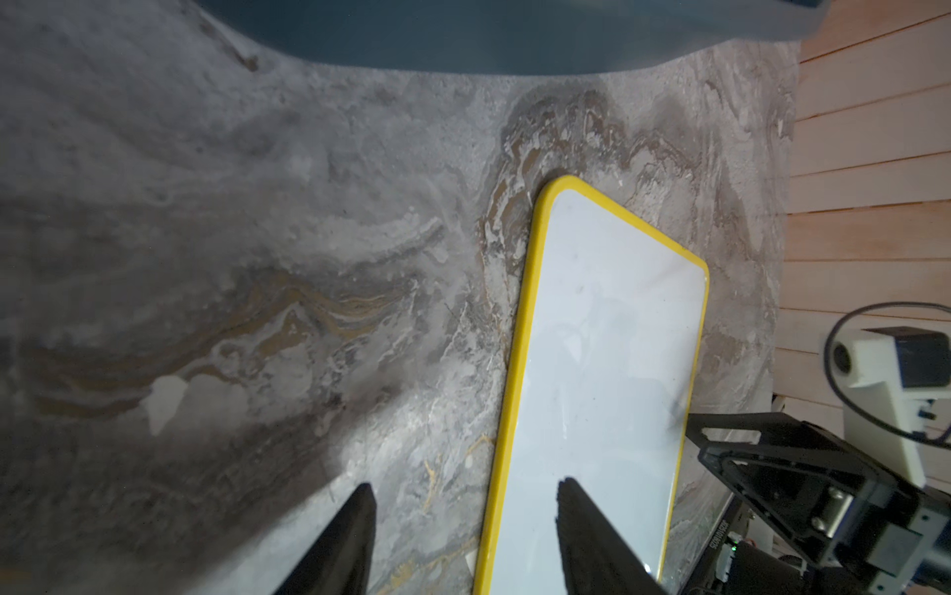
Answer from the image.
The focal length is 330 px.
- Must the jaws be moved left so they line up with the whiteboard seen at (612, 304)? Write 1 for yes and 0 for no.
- 0
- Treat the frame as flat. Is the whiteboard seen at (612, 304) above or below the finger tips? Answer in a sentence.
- In the frame, the whiteboard seen at (612, 304) is above the finger tips.
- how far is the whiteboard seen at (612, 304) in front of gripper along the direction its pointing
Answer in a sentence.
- Moving straight along its axis, the tool tip reaches the level of the whiteboard seen at (612, 304) after 0.108 meters.
